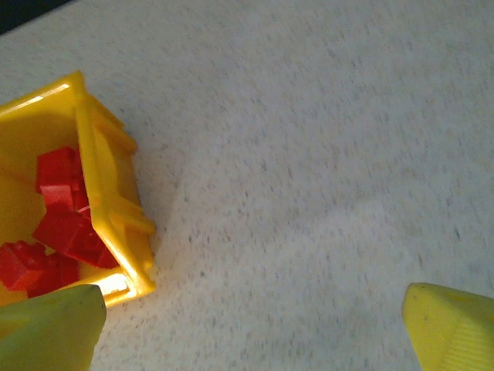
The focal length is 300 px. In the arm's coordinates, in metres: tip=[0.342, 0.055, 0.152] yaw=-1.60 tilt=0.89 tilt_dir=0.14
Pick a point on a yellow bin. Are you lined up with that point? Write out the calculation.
Yellow bin: pixel (60, 115)
Where the gripper would land, going straight down: (292, 312)
Offset right in the image ≈ -0.188 m
Offset up in the image ≈ 0.161 m
Image right, in the arm's axes = (cos(yaw), sin(yaw)) = (cos(-1.60), sin(-1.60)) = (-0.029, -1.000)
Image up, in the arm's axes = (-sin(yaw), cos(yaw)) = (1.000, -0.029)
Move = offset right · image right + offset up · image up = -0.188 · (-0.029, -1.000) + 0.161 · (1.000, -0.029) = (0.166, 0.183) m
Goal = tip + move = (0.342, 0.055) + (0.166, 0.183) = (0.508, 0.238) m
Length of the move = √(0.166² + 0.183²) = 0.247 m
Lined up (within 0.02 m)? 0.247 ≥ 0.02, so no
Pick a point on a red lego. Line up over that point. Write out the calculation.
Red lego: pixel (23, 260)
Where the gripper would land, going straight down: (292, 312)
Offset right in the image ≈ -0.189 m
Offset up in the image ≈ 0.035 m
Image right, in the arm's axes = (cos(yaw), sin(yaw)) = (cos(-1.60), sin(-1.60)) = (-0.029, -1.000)
Image up, in the arm's axes = (-sin(yaw), cos(yaw)) = (1.000, -0.029)
Move = offset right · image right + offset up · image up = -0.189 · (-0.029, -1.000) + 0.035 · (1.000, -0.029) = (0.040, 0.188) m
Goal = tip + move = (0.342, 0.055) + (0.040, 0.188) = (0.382, 0.243) m
Length of the move = √(0.040² + 0.188²) = 0.192 m
Lined up before moving (within 0.02 m)? 0.192 ≥ 0.02, so no
